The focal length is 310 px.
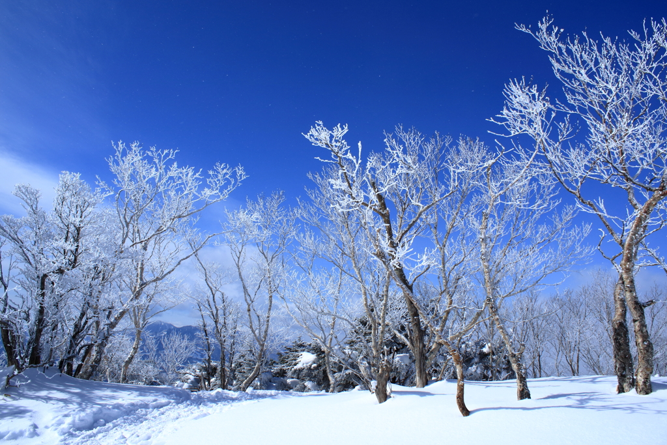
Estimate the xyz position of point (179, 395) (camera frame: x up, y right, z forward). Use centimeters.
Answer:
(-396, -353, 714)

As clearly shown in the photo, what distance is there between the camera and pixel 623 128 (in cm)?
520

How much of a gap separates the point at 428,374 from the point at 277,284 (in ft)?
18.7

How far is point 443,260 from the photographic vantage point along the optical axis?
7.71 m

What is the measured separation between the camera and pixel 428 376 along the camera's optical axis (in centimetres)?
861

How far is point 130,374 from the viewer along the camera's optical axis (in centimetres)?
1981

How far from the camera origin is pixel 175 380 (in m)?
23.2

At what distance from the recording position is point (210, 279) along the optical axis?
1343cm

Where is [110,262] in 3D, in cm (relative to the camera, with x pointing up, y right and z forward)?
(-86, -484, 676)

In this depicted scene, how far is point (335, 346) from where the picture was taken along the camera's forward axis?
8859 mm

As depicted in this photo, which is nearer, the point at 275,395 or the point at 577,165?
the point at 577,165

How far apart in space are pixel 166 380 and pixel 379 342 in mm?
21543

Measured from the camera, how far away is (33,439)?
408 centimetres

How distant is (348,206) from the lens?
691 centimetres

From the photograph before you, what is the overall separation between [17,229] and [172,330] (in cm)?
1992

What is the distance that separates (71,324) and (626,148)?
429 inches

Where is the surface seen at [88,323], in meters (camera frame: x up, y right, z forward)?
(-2.28, -5.52, 7.03)

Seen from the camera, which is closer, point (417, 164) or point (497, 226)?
point (497, 226)

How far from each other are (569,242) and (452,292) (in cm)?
290

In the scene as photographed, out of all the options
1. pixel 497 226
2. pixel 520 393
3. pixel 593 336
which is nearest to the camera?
pixel 520 393

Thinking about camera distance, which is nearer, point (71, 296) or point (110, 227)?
point (71, 296)

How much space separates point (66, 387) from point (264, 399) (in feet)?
13.4

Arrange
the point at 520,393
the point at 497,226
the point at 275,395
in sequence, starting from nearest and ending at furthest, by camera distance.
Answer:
the point at 520,393
the point at 497,226
the point at 275,395
